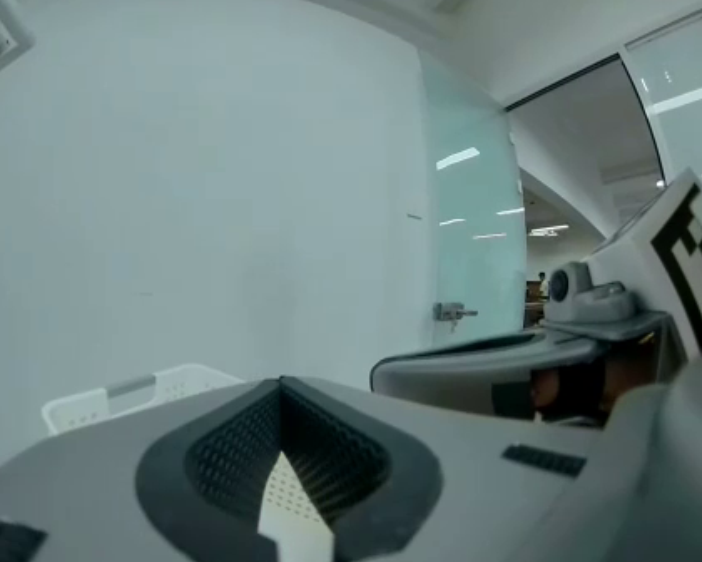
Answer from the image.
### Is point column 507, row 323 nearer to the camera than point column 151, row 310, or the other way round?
Point column 151, row 310.

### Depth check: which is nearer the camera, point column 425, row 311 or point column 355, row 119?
Point column 355, row 119.

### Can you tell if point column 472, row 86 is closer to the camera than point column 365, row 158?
No.

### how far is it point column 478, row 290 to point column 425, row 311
0.3m.

